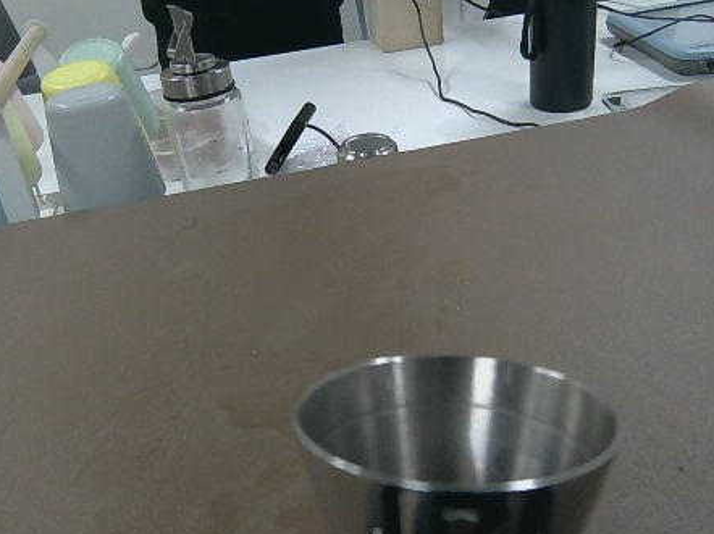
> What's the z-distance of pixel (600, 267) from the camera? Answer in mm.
That's 381mm.
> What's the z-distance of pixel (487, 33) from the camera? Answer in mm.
That's 1136mm.
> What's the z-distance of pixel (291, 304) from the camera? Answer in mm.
That's 384mm.
